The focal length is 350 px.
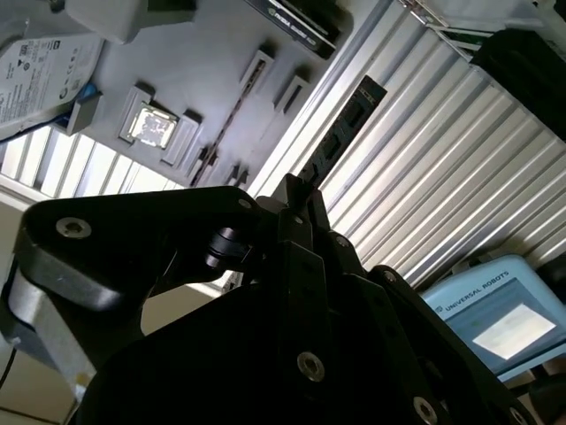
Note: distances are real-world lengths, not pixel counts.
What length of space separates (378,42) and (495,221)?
0.24 metres

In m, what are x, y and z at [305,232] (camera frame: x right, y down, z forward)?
(0.007, 0.007, 0.112)

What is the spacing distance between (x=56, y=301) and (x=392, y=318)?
7.4 cm

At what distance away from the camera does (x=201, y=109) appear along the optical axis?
32.0 cm

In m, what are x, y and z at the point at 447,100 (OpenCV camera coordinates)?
(0.153, -0.103, 0.322)

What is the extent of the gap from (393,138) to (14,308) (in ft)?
1.08

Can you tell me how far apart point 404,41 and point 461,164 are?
0.14 meters

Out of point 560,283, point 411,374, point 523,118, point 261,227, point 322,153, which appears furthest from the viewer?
point 560,283

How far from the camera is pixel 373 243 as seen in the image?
1.333ft

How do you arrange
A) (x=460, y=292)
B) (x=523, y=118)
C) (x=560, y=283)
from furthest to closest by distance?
(x=560, y=283) > (x=460, y=292) > (x=523, y=118)

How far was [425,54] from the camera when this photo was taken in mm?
303

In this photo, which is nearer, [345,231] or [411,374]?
[411,374]

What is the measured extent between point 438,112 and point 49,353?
0.34 metres

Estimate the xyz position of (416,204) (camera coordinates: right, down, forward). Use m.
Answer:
(0.147, -0.008, 0.379)

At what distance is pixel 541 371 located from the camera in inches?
31.97

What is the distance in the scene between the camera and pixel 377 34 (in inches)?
11.62

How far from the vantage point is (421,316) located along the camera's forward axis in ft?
0.34

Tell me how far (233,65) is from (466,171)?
0.25 meters

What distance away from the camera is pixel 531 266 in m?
0.42

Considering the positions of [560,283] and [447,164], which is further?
[560,283]

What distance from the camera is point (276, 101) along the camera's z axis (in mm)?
317

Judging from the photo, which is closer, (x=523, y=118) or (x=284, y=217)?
(x=284, y=217)

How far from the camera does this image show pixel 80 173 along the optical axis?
0.36 meters
